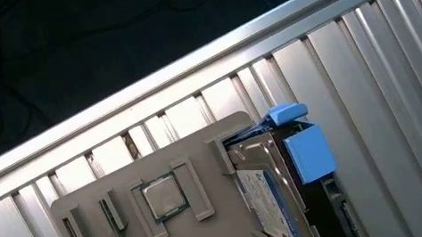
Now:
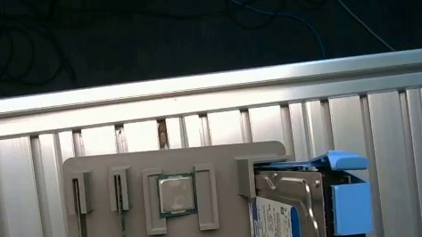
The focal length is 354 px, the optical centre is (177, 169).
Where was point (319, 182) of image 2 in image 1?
[272, 141]
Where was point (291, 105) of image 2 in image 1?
[239, 73]
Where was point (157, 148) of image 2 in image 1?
[131, 161]
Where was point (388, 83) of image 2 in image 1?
[323, 16]
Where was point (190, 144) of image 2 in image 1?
[160, 145]
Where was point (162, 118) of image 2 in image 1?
[125, 132]
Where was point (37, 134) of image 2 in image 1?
[17, 190]
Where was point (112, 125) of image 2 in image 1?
[82, 155]
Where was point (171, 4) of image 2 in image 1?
[109, 15]
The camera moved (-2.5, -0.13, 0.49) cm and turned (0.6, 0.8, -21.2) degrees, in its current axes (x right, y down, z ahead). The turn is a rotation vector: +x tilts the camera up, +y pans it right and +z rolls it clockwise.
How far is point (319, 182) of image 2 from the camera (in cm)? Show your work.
Match in image 1: (272, 141)
Lens distortion: small
Without the rotation = (272, 141) rotated by (-0.6, -0.8, 21.2) degrees = (270, 180)
Shift in x = 270 - 319 = -49 px
Pixels from centre = 270 - 177 = 93 px
Depth = (focal length * move right - pixels from centre * move ahead) / shift = (354 * (-2.5) - 93 * 0.49) / (-49) = (-885 - 45.57) / (-49) = -930.57 / (-49) = 19.0 cm
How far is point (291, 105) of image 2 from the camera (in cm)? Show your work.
Match in image 1: (239, 73)
Lens distortion: small
Without the rotation = (239, 73) rotated by (-0.6, -0.8, 21.2) degrees = (264, 105)
Shift in x = 264 - 291 = -27 px
Pixels from centre = 264 - 177 = 87 px
Depth = (focal length * move right - pixels from centre * move ahead) / shift = (354 * (-2.5) - 87 * 0.49) / (-27) = (-885 - 42.63) / (-27) = -927.63 / (-27) = 34.4 cm
